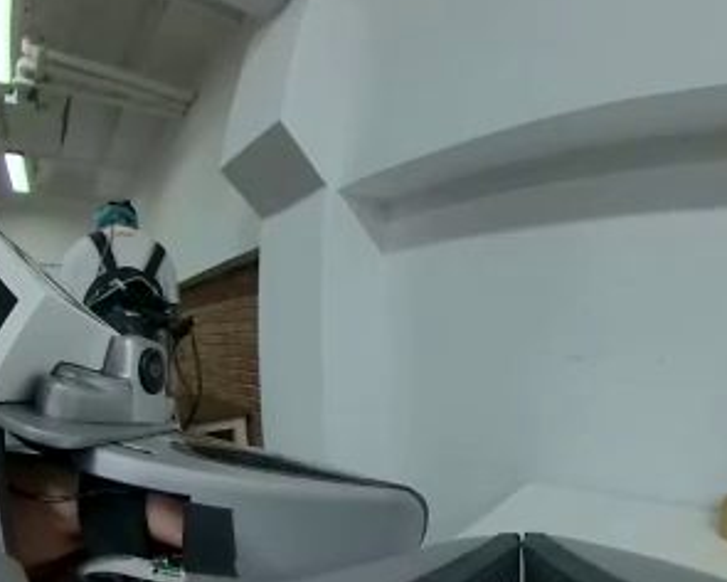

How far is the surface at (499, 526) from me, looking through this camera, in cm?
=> 53
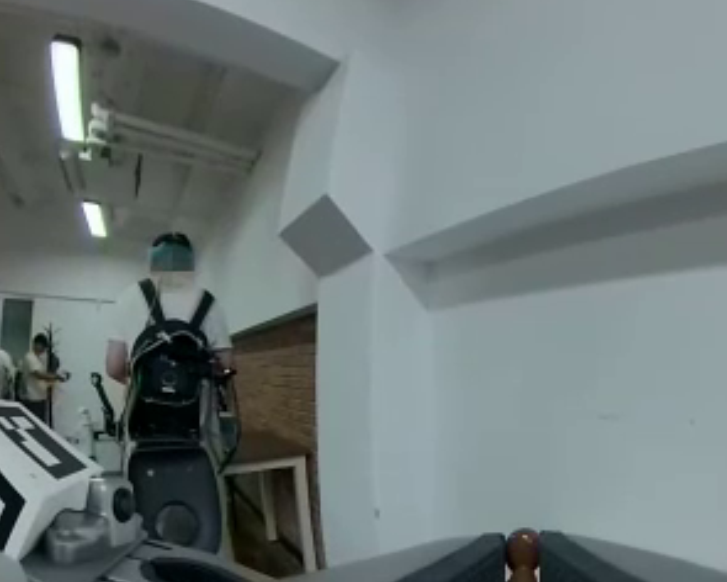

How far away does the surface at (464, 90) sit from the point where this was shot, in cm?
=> 93
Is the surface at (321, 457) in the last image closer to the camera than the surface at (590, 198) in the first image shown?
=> nope
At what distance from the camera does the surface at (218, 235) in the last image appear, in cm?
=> 450
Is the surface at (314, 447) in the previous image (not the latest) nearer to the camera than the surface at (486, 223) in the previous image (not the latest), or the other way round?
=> surface at (486, 223) in the previous image (not the latest)
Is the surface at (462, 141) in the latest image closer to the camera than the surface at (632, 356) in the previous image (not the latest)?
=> nope
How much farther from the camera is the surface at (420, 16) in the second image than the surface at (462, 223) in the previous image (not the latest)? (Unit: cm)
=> 35
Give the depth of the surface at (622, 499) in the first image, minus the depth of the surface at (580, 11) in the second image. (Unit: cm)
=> -13
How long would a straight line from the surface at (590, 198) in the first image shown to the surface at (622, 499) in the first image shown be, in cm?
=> 62
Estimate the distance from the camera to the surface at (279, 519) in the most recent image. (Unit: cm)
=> 235
